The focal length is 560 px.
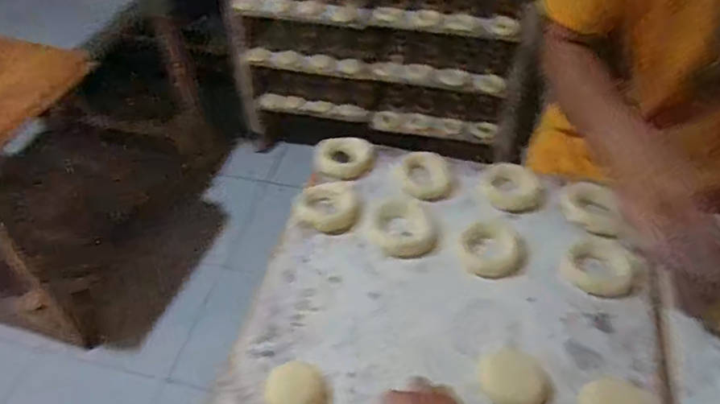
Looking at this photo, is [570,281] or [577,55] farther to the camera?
[577,55]

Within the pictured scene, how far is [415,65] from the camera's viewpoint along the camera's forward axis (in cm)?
184.3

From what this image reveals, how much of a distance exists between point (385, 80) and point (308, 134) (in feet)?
1.104

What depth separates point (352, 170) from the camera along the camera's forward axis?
72.9 cm

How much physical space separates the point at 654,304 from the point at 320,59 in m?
1.528

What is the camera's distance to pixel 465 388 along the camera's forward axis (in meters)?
0.534

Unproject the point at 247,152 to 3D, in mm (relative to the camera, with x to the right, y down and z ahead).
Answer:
(-390, -172, 1949)

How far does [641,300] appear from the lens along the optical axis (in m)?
0.595

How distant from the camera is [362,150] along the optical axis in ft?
2.445

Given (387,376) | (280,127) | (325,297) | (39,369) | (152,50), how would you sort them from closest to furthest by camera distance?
1. (387,376)
2. (325,297)
3. (39,369)
4. (152,50)
5. (280,127)

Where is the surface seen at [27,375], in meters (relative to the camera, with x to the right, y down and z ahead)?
(-0.906, 0.474, 1.532)

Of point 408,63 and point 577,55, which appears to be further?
point 408,63

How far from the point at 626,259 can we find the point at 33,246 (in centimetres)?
146.6

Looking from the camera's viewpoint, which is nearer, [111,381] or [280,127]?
[111,381]

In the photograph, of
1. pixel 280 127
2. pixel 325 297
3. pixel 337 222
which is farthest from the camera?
pixel 280 127

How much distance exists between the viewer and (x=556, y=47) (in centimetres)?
74.7

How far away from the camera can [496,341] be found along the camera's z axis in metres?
0.571

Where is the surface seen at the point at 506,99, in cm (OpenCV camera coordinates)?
(43.6, -30.4, 166.4)

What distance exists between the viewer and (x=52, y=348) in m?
1.553

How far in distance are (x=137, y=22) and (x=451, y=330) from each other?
1479 mm

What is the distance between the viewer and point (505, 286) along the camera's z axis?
0.615 metres

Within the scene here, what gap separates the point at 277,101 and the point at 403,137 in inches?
18.36

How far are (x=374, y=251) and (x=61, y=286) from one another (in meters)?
1.255
